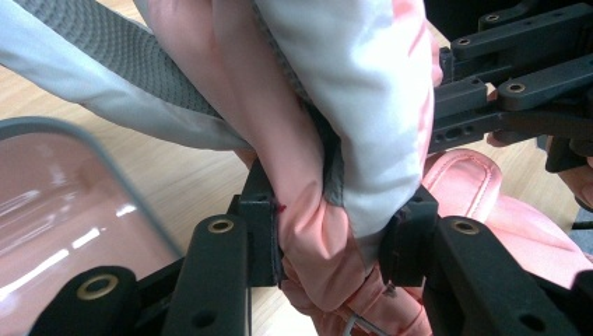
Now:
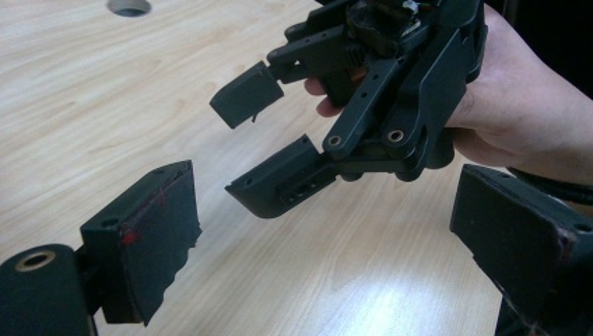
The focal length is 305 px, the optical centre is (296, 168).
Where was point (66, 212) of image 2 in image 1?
[200, 199]
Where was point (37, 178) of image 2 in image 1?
[175, 164]
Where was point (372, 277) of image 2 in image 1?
hidden
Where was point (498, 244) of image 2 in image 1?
on the gripper
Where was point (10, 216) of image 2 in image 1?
[159, 196]
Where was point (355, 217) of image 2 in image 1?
hidden
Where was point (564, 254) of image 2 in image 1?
on the gripper
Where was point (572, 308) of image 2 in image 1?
on the gripper
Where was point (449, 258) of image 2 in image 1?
hidden
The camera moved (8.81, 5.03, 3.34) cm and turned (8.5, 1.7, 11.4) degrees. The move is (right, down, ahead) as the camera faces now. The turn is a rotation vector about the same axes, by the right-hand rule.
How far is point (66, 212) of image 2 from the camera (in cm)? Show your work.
Match in image 1: (200, 199)
Lens distortion: small
Corrected for the turn = (200, 199) rotated by (-8.5, -1.7, -11.4) degrees = (200, 266)
Disparity in x = 200 - 66 = 134 px
Pixels from centre = 200 - 296 = -96 px
Depth = (focal length * move right - pixels from centre * move ahead) / disparity = (305 * 8.81 - (-96) * 3.34) / 134 = (2687.05 - (-320.64)) / 134 = 3007.69 / 134 = 22.4 cm
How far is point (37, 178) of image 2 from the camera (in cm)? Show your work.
Match in image 1: (175, 164)
Lens distortion: small
Corrected for the turn = (175, 164) rotated by (-8.5, -1.7, -11.4) degrees = (169, 235)
Disparity in x = 169 - 37 = 132 px
Pixels from centre = 169 - 296 = -127 px
Depth = (focal length * move right - pixels from centre * move ahead) / disparity = (305 * 8.81 - (-127) * 3.34) / 132 = (2687.05 - (-424.18)) / 132 = 3111.23 / 132 = 23.6 cm
